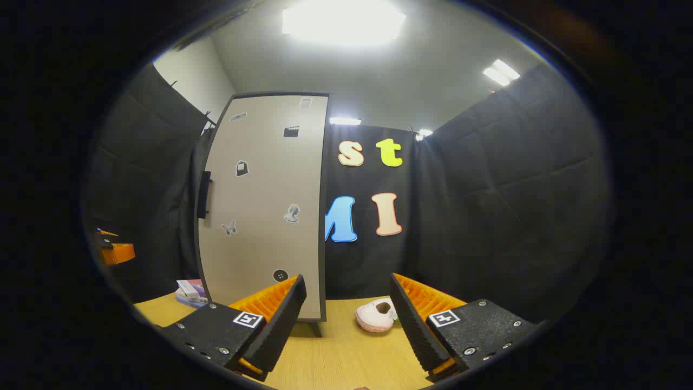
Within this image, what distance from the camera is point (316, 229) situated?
1.391 ft

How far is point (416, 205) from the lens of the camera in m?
1.00

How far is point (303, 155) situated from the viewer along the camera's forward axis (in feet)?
1.44

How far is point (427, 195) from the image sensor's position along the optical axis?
933 mm

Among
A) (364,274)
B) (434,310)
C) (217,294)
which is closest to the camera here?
(434,310)

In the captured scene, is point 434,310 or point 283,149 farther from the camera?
point 283,149

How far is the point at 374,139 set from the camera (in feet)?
4.06

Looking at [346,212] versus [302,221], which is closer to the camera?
[302,221]

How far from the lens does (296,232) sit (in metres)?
0.41

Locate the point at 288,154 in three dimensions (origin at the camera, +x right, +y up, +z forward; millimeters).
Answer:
(-159, 135, 431)

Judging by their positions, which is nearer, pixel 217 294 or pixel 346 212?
pixel 217 294

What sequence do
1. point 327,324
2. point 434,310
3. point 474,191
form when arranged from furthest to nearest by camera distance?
point 474,191 > point 327,324 > point 434,310

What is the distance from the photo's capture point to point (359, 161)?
3.843 feet

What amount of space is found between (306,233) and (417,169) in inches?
35.88

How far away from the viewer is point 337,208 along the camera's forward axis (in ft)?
3.42

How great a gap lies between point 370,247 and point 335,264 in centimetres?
23.4

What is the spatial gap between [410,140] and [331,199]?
841mm

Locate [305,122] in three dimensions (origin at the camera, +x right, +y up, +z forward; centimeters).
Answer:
(-12.3, 25.5, 45.1)

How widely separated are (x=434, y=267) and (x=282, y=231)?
2.489 ft

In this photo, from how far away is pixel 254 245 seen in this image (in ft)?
1.26

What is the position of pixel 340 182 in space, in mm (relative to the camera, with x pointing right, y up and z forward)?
(-44, 118, 1104)

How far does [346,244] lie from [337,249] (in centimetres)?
6.6

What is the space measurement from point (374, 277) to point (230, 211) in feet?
2.92
